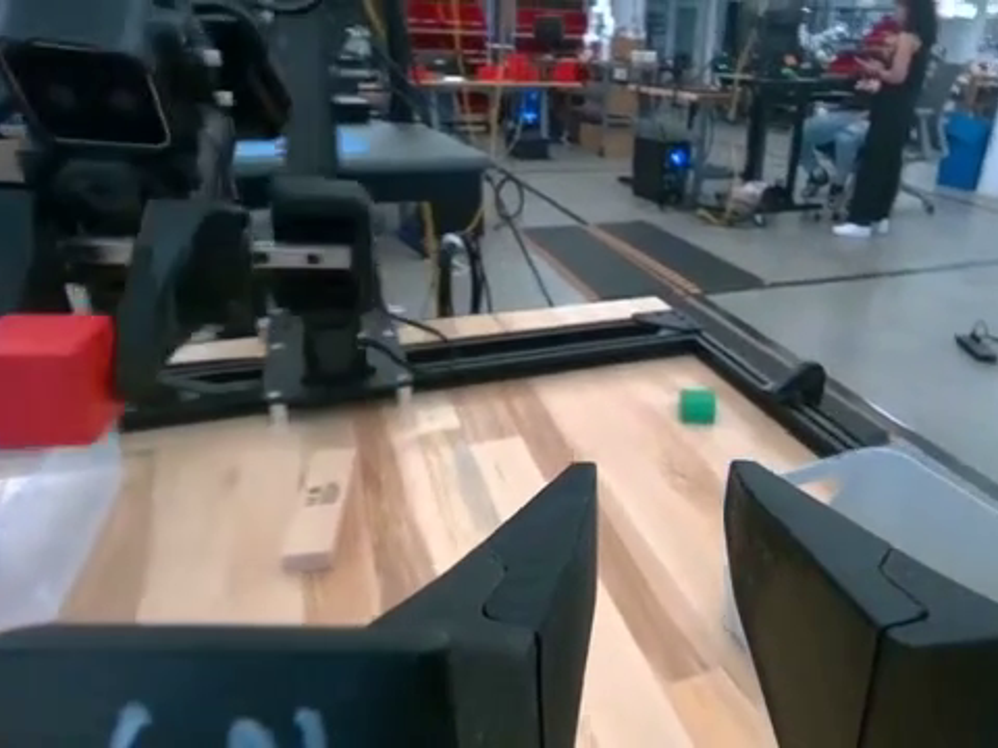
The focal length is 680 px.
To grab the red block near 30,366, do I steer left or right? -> Easy: left.
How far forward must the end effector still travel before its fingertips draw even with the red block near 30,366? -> Looks like 79 millimeters.
